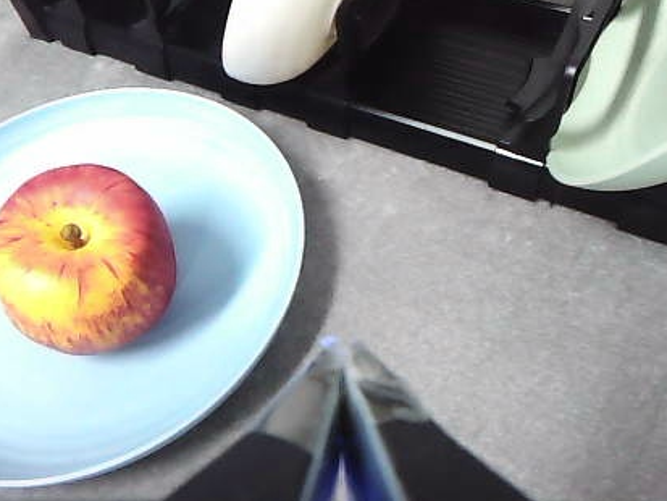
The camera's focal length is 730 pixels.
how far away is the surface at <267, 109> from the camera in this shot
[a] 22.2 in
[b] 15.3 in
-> b
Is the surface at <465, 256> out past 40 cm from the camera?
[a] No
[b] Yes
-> a
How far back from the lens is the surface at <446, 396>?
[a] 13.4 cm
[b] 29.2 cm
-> b
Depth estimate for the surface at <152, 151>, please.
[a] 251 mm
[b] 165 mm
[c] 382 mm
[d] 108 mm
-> c
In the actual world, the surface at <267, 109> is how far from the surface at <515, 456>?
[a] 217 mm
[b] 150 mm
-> a
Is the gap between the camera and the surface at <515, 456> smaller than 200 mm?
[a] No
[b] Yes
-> a
